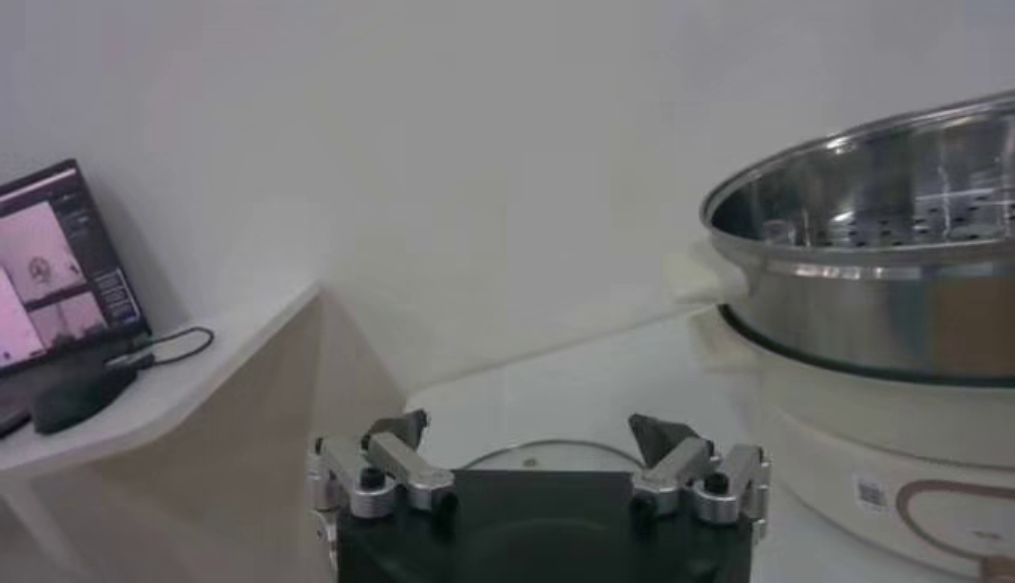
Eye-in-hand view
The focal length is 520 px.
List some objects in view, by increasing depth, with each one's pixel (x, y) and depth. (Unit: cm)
1. stainless steel steamer pot: [922, 295], 24.1 cm
2. white electric cooker: [925, 474], 28.9 cm
3. black computer mouse: [68, 403], 47.3 cm
4. laptop: [68, 306], 71.0 cm

